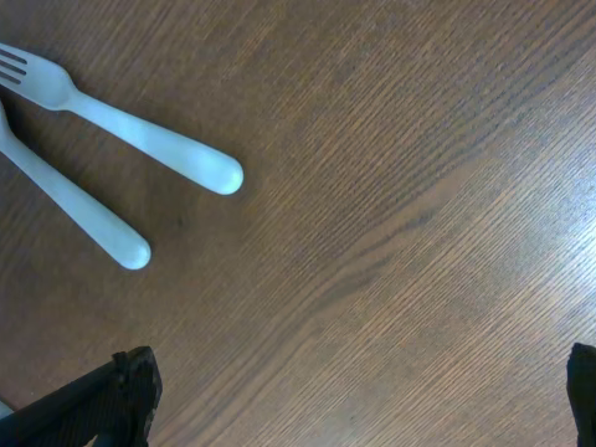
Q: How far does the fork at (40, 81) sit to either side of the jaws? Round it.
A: 0.18 m left.
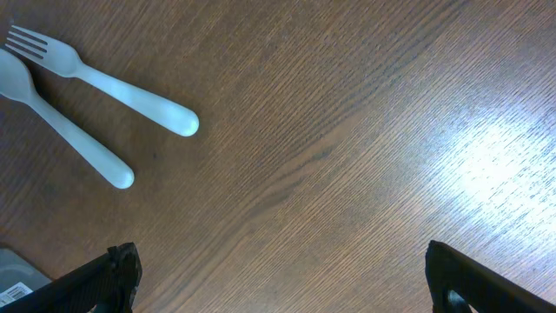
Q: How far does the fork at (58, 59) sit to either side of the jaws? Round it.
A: 0.17 m left.
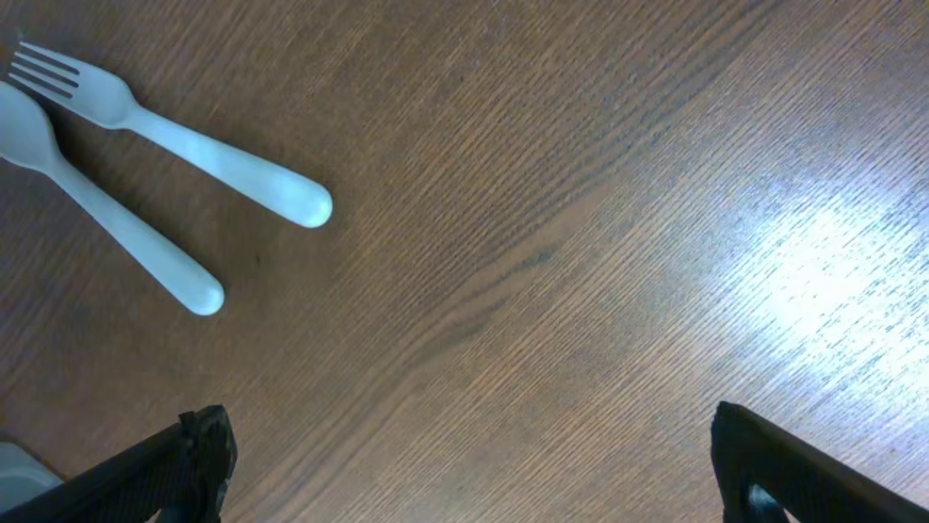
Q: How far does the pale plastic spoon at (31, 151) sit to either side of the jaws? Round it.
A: 0.21 m left.
